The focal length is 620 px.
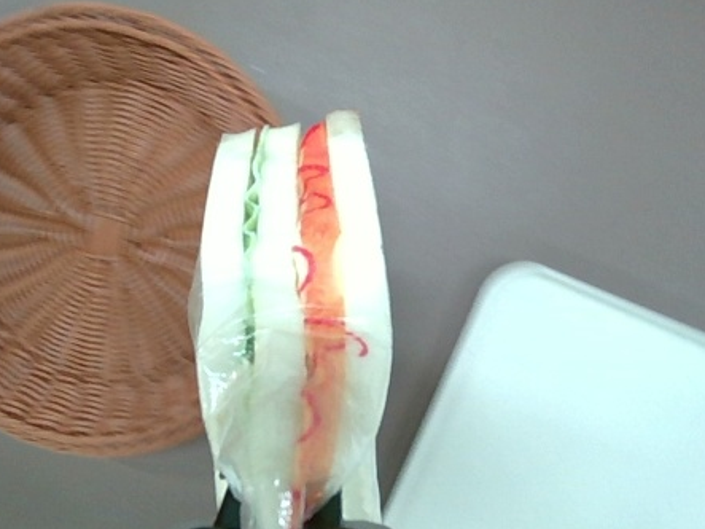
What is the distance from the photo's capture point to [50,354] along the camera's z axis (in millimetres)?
447

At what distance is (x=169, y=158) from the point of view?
43.3 centimetres

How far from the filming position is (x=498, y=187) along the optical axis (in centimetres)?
44.6

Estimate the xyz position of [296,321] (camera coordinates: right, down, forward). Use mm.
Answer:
(-14, 14, 150)

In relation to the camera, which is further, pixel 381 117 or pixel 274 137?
pixel 381 117

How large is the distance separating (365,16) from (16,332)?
1.116 feet

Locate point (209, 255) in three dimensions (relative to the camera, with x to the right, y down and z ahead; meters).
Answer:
(-0.037, -0.002, 0.160)

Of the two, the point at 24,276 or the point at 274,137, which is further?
the point at 24,276

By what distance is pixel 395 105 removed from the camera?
444mm

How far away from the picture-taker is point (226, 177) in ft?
0.578

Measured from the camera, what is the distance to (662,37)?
438 mm

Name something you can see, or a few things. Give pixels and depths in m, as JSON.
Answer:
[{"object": "tray", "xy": [651, 480], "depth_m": 0.453}, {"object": "sandwich", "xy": [293, 336], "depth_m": 0.149}, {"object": "basket", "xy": [48, 223], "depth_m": 0.437}]

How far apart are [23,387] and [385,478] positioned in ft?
0.894

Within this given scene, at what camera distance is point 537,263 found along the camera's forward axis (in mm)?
449

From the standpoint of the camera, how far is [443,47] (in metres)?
0.441

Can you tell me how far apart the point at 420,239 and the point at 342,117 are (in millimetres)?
261

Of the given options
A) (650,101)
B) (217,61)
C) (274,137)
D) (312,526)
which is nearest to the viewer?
(312,526)
